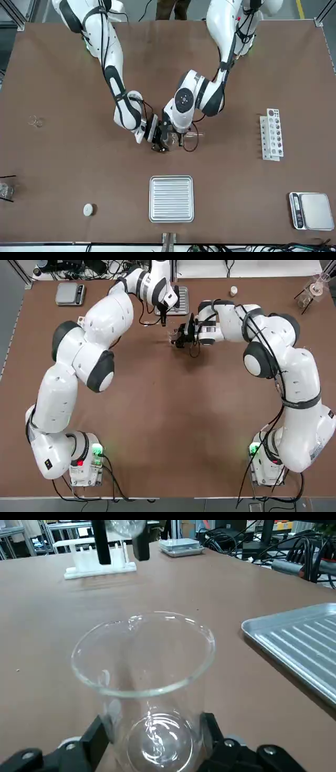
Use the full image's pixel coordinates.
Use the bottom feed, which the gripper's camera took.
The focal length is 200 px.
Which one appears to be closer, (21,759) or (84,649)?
(21,759)

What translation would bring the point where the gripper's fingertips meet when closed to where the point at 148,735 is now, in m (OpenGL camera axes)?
(-0.008, -0.018, -0.010)

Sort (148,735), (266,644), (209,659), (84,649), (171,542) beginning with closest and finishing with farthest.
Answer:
(84,649), (148,735), (209,659), (266,644), (171,542)

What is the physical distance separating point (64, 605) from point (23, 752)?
0.41 metres

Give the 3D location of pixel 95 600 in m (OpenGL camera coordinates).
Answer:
(-0.163, 0.102, -0.451)

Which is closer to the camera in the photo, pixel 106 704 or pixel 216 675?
pixel 106 704

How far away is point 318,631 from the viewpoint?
288 millimetres

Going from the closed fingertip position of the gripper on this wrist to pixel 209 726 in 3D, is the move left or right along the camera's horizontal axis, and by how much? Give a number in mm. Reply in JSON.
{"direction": "right", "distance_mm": 33}

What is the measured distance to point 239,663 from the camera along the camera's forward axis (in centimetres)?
24.4

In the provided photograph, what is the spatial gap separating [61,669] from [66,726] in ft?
0.30

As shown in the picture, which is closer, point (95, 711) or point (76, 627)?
point (95, 711)

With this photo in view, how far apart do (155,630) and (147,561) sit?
67.1 centimetres

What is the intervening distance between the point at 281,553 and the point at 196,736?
81.7cm

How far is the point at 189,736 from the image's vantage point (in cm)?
16.5

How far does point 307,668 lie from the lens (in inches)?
8.98

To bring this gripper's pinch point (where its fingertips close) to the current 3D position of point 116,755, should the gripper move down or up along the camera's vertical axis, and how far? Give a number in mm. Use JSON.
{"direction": "down", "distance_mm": 31}

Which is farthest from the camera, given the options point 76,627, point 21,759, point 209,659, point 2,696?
point 76,627

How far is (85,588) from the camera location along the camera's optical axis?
52.9 cm

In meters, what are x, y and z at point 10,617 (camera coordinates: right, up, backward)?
(-0.319, 0.060, -0.407)

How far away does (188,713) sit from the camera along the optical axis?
0.18 metres

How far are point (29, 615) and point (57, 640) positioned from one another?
147mm

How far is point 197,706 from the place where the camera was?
0.19 m

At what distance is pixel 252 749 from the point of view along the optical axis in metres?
0.16

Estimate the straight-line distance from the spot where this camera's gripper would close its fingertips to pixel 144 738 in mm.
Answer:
24

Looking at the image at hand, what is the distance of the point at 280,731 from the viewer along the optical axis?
6.66 inches

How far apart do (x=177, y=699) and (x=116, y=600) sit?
0.32 metres

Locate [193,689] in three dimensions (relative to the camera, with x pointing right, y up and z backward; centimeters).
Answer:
(2.6, -4.4, -20.9)
